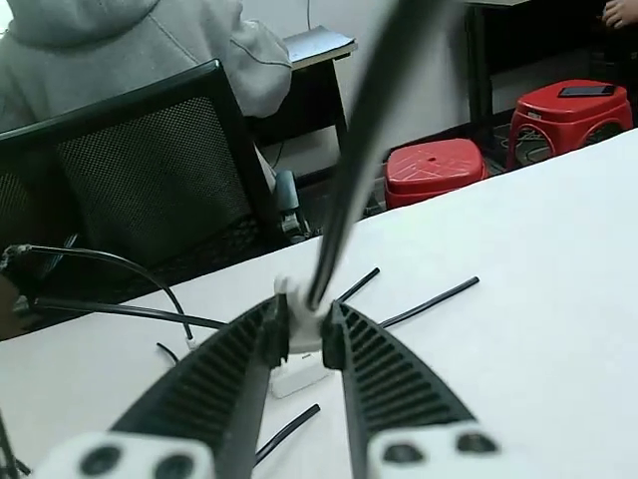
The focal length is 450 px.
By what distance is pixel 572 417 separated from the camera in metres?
0.257

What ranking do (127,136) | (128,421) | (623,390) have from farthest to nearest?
(127,136) > (623,390) > (128,421)

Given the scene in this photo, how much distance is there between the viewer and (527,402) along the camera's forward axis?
272 millimetres

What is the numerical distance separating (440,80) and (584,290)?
1541mm

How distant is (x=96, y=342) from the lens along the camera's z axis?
0.437 meters

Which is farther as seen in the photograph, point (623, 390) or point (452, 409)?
point (623, 390)

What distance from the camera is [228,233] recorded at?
73.7 centimetres

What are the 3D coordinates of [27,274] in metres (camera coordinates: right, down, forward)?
(-0.432, 0.063, 0.688)

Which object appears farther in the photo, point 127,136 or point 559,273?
point 127,136

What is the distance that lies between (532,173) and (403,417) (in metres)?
0.452

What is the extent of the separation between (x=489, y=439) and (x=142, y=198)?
638 millimetres

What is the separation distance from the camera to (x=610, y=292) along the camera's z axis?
1.056 feet

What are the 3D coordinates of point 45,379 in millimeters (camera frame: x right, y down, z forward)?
(-243, 133, 413)

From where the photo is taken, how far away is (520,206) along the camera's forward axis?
433 mm

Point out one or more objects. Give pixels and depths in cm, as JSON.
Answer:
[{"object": "plug", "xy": [301, 344], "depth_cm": 13.2}]

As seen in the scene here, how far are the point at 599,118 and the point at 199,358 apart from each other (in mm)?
1347

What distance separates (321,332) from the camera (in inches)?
5.07

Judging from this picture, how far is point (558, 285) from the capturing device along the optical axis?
340mm
